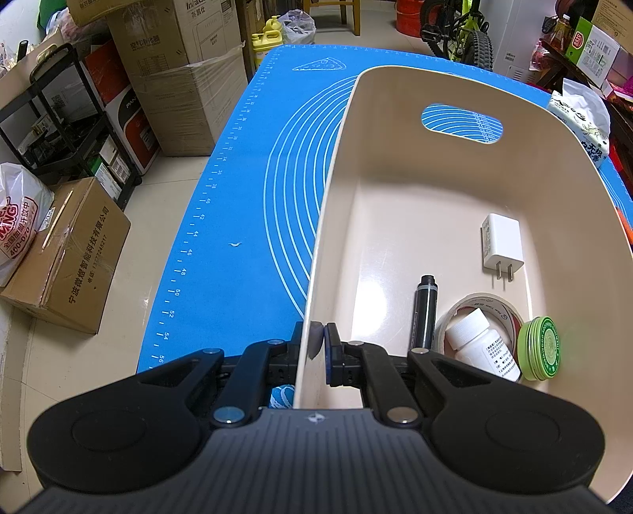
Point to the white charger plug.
(501, 245)

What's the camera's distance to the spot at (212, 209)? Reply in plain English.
The range from the camera to the spot at (212, 209) is 271 mm.

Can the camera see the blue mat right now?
yes

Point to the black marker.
(424, 312)

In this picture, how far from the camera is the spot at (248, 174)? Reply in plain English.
The range from the camera to the spot at (248, 174) is 292 mm.

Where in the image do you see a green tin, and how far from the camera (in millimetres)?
(542, 348), 161 mm

